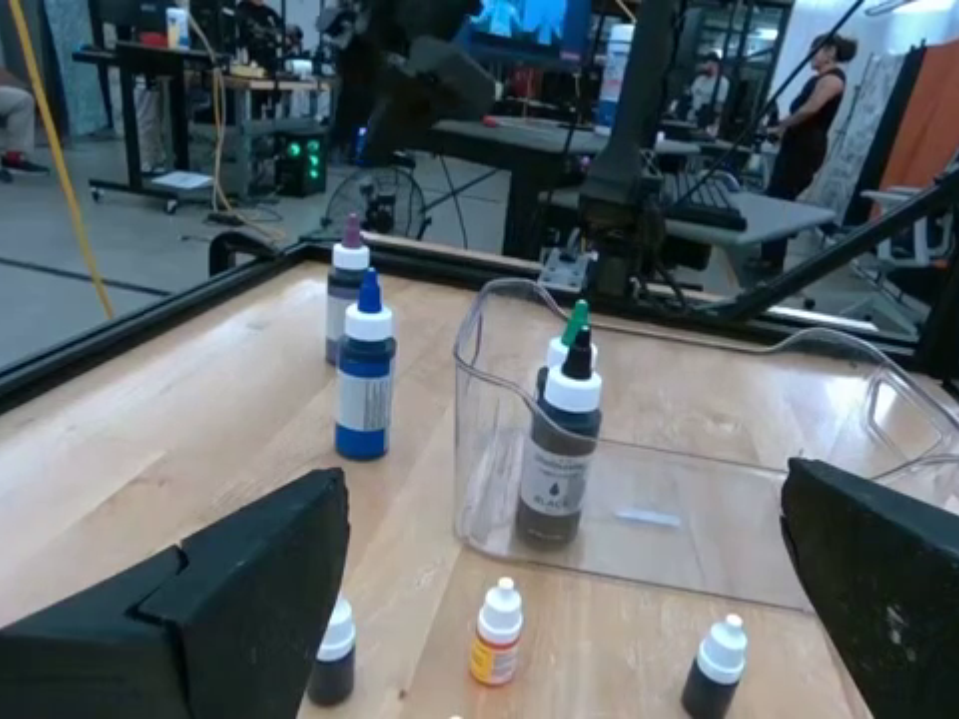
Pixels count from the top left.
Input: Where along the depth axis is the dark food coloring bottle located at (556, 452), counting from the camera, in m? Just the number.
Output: 0.316
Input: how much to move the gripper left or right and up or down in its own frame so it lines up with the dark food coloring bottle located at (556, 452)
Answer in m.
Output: right 0.016, down 0.092
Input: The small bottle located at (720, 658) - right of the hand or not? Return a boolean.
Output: true
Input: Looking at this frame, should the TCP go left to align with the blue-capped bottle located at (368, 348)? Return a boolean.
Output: true
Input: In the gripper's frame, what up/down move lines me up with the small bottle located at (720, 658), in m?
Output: down 0.140
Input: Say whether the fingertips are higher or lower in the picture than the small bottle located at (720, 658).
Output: higher
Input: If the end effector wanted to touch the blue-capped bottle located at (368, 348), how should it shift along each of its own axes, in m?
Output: left 0.087, down 0.062, forward 0.254
